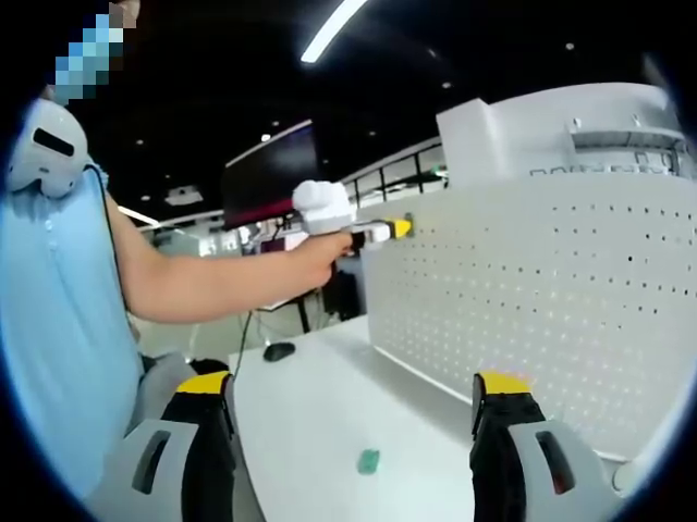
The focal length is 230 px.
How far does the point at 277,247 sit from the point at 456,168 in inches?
95.07

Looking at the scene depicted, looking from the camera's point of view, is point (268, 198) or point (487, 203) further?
point (268, 198)

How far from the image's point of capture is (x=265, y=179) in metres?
0.835

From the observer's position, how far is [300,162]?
75.9 centimetres

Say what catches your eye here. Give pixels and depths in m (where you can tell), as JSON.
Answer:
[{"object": "light blue shirt", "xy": [54, 326]}, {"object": "dark mouse", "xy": [279, 350], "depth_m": 0.600}, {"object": "loose green hook", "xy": [369, 461], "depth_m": 0.243}, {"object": "pegboard", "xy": [545, 294], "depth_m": 0.208}, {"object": "white table", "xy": [316, 402], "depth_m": 0.400}]

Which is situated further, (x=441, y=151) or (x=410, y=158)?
(x=410, y=158)

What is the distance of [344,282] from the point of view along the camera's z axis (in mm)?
2880

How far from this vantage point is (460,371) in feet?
1.142

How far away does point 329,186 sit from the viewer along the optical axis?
0.295 m

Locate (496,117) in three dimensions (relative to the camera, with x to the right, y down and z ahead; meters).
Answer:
(1.720, -1.817, 1.947)

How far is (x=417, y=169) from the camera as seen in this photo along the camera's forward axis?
12.738 feet

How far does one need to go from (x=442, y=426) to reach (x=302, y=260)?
1.130 ft

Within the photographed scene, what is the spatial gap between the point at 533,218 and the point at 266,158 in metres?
0.921

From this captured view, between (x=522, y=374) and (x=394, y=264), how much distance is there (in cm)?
31.8

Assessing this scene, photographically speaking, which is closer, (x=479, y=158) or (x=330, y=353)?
(x=330, y=353)

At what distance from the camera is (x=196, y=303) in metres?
0.221

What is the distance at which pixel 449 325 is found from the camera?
36.2cm

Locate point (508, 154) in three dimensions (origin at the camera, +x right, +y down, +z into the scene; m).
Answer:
(1.803, -1.323, 2.011)
